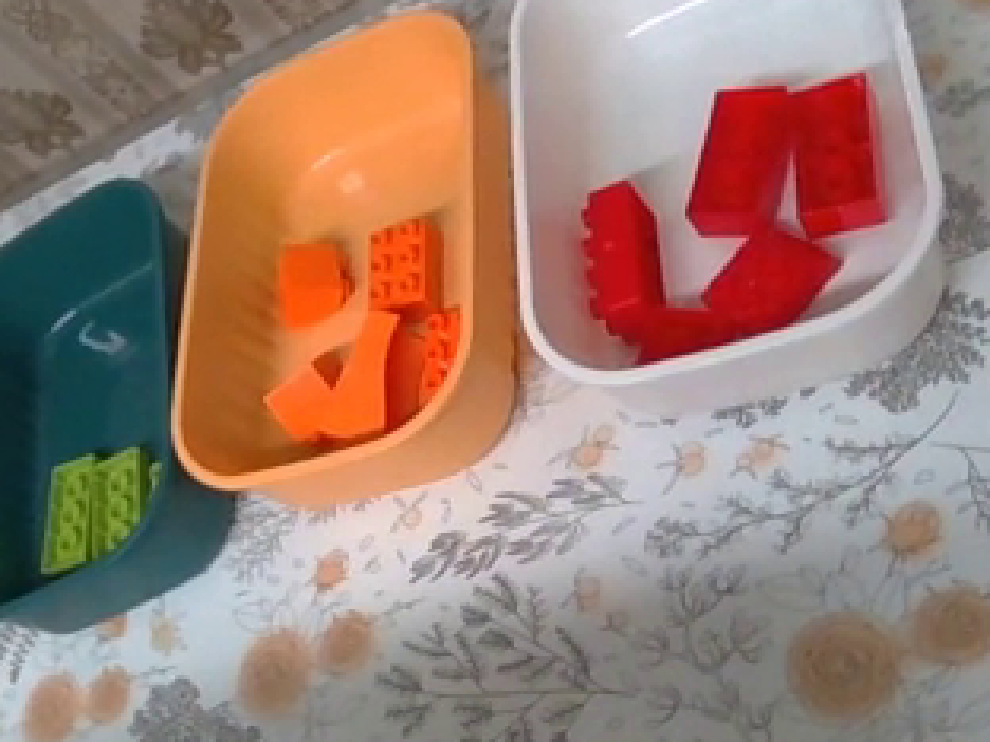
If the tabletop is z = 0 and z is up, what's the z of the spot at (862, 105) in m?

Roughly 0.03 m

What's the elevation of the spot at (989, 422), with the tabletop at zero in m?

Roughly 0.00 m

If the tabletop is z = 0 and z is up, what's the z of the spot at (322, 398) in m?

Roughly 0.03 m

